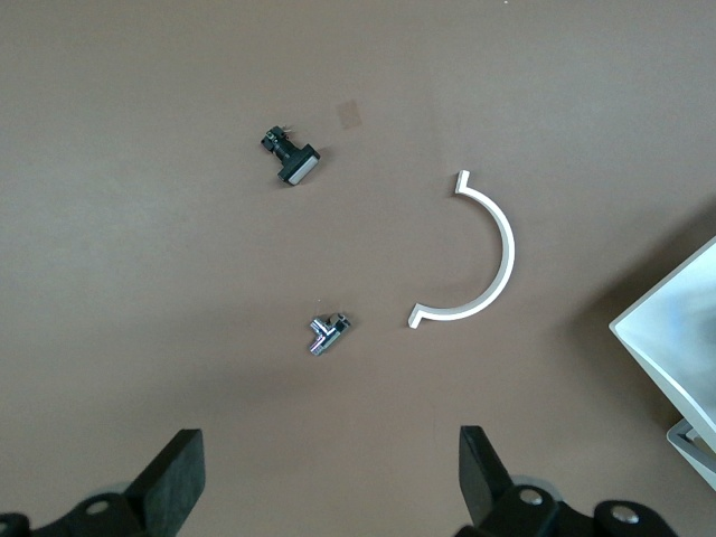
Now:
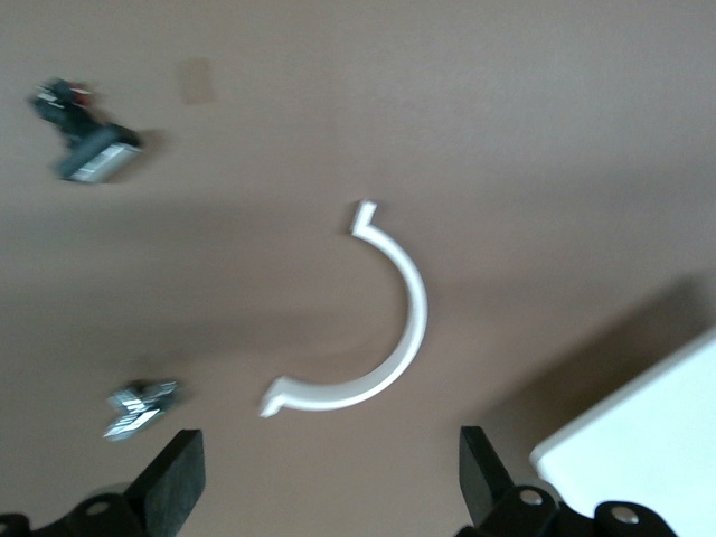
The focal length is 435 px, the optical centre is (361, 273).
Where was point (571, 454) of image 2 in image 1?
[641, 325]
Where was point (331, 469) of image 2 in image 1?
[461, 373]
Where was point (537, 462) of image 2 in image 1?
[615, 333]
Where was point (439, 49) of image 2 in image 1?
[497, 67]
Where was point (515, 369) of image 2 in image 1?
[590, 283]
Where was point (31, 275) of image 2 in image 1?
[259, 249]
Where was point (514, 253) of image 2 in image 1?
[572, 194]
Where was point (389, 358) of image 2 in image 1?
[493, 281]
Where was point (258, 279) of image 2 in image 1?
[397, 234]
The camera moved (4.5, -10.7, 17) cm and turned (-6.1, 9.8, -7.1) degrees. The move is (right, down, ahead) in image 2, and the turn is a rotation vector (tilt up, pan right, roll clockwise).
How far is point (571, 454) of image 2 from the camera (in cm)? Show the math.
Same point in image 1: (641, 325)
Lens distortion: small
With the camera's turn undone = (641, 325) rotated by (6.1, -9.8, 7.1) degrees = (539, 303)
Disparity in y = 303 − 454 = -151 px
Pixels from centre = 303 − 273 = 30 px
Depth = (focal length × move down − pixels from centre × move ahead) / disparity = (435 × (-10.7) − 30 × 17) / (-151) = (-4654.5 − 510) / (-151) = -5164.5 / (-151) = 34.2 cm
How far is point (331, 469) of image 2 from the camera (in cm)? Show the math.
Same point in image 1: (461, 373)
Lens distortion: small
With the camera's turn undone = (461, 373) rotated by (6.1, -9.8, 7.1) degrees = (374, 330)
Disparity in y = 330 − 469 = -139 px
Pixels from centre = 330 − 273 = 57 px
Depth = (focal length × move down − pixels from centre × move ahead) / disparity = (435 × (-10.7) − 57 × 17) / (-139) = (-4654.5 − 969) / (-139) = -5623.5 / (-139) = 40.5 cm
